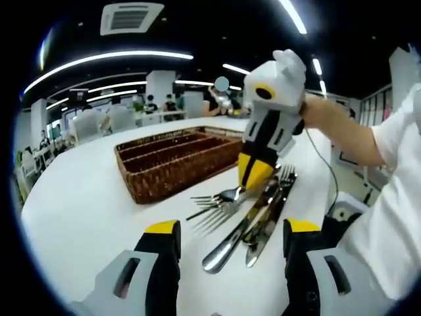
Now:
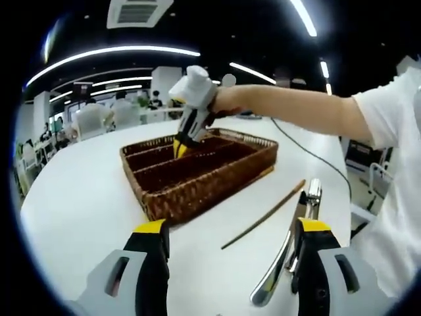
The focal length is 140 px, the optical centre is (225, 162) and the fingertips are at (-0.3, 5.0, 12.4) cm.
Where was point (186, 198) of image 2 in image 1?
[161, 178]
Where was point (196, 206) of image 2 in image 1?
[171, 186]
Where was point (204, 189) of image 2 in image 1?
[177, 172]
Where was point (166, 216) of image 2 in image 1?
[145, 193]
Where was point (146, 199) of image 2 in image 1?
[129, 178]
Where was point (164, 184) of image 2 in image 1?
[145, 168]
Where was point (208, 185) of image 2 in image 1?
[181, 169]
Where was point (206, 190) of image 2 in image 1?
[179, 173]
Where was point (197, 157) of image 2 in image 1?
[177, 149]
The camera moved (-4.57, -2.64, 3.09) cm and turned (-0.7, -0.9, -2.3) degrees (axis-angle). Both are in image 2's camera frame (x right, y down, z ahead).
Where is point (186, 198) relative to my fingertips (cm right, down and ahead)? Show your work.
In image 1: (161, 178)
Lens distortion: small
Corrected for the turn = (161, 178) rotated by (0.7, 0.9, 2.3) degrees = (163, 174)
Shift in y = 174 − 198 = -24 px
Pixels from centre = 174 − 162 = 12 px
Depth = (focal length × move down − pixels from centre × move ahead) ÷ shift = (140 × (-2.64) − 12 × 3.09) ÷ (-24) = (-369.6 − 37.08) ÷ (-24) = -406.68 ÷ (-24) = 16.9 cm
Right of the camera ≈ -5.0 cm
Down from the camera ≈ 4.6 cm
Offset = (right, down, depth) − fingertips = (-5.0, 4.6, 16.9) − (-0.3, 5.0, 12.4) = (-4.7, -0.4, 4.5) cm
Between the fingers? no
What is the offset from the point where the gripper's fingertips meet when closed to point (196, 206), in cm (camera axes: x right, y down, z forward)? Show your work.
In image 1: (171, 186)
Lens distortion: too large to triangulate
Depth by eye ≈ 18.2 cm
Right of the camera ≈ -4.0 cm
Down from the camera ≈ 6.0 cm
Offset = (right, down, depth) − fingertips = (-4.0, 6.0, 18.2) − (-0.3, 5.0, 12.4) = (-3.7, 1.0, 5.8) cm
Between the fingers? no
